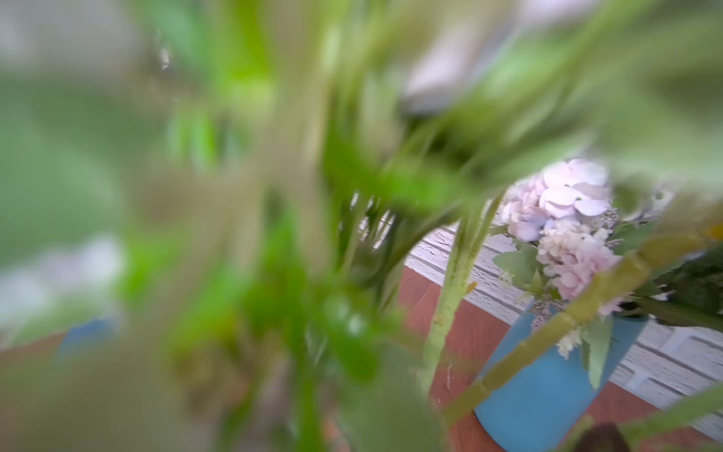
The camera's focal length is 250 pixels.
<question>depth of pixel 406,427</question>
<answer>6.0 centimetres</answer>
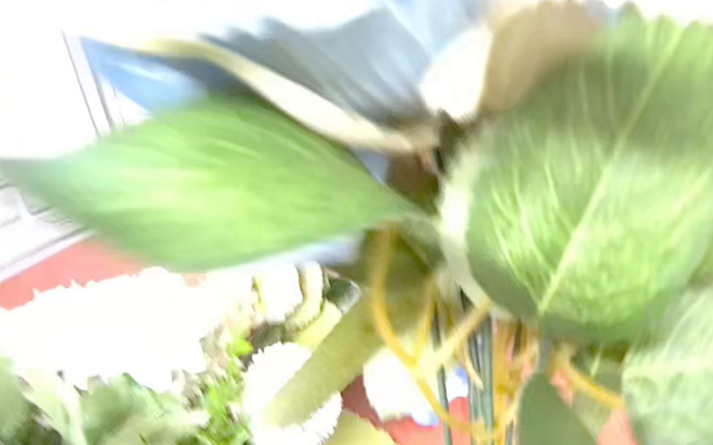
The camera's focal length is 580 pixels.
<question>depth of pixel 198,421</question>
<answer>35.3 centimetres</answer>
